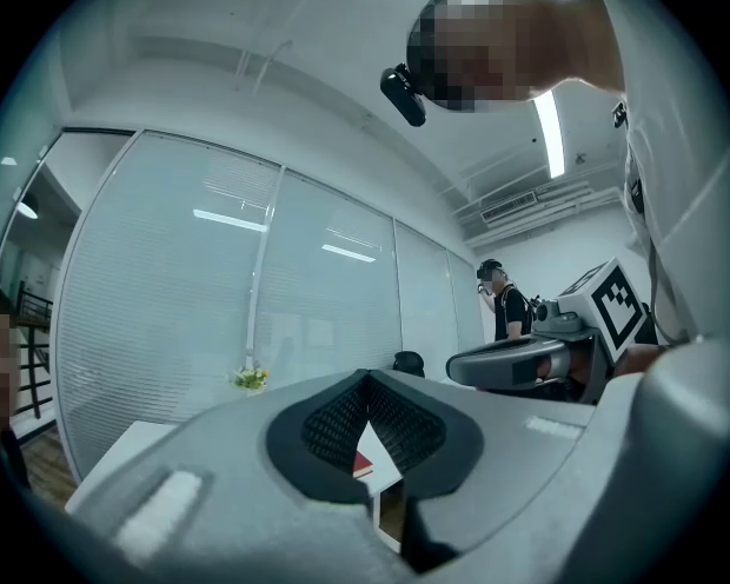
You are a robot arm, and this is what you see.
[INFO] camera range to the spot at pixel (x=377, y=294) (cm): 136.4
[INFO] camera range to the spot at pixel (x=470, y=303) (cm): 252.5
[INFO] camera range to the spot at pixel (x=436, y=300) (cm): 188.2
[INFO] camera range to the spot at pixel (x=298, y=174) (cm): 110.6
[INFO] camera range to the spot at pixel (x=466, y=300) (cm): 243.8
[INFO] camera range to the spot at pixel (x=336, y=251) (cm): 120.4
